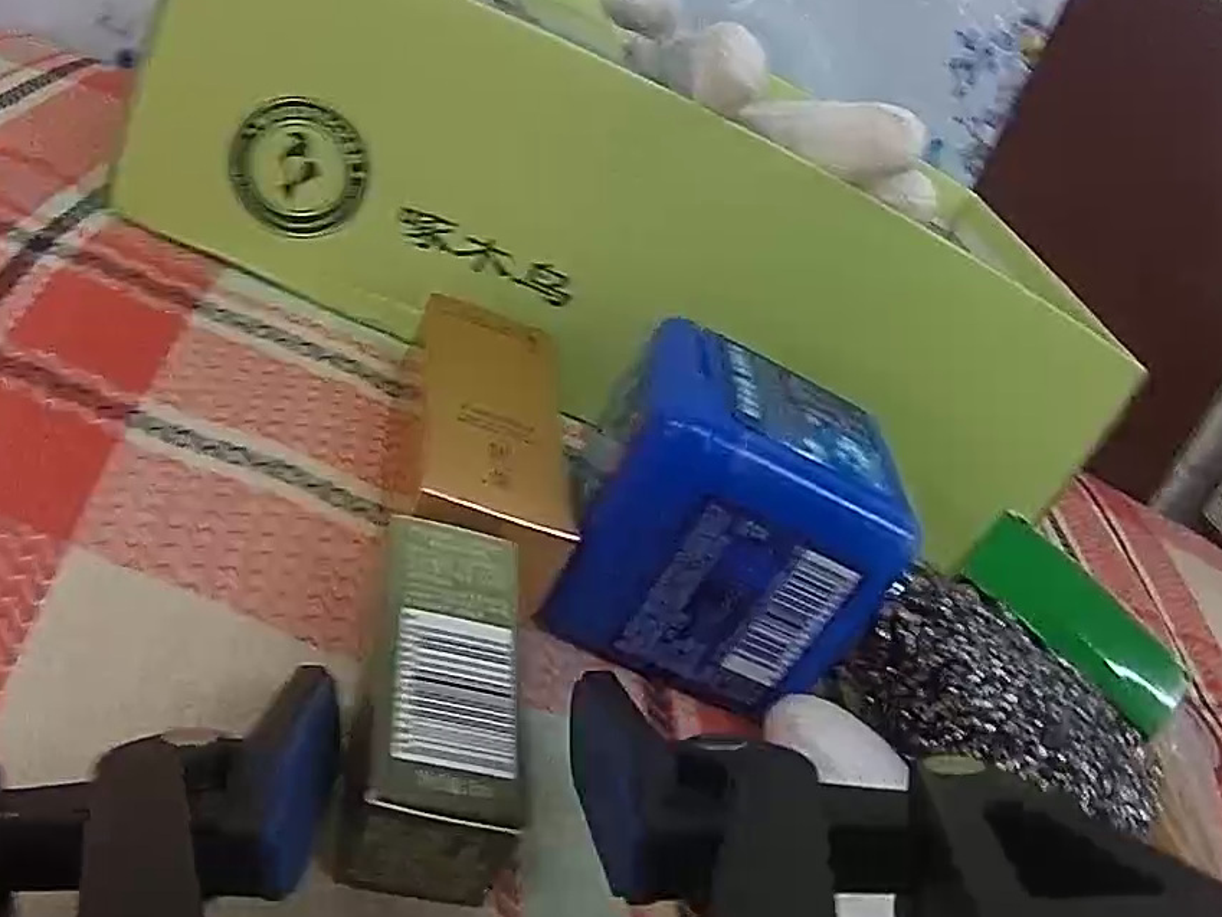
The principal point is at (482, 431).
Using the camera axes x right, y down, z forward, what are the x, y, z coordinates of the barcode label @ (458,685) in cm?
[0.0, 3.4, 14.1]

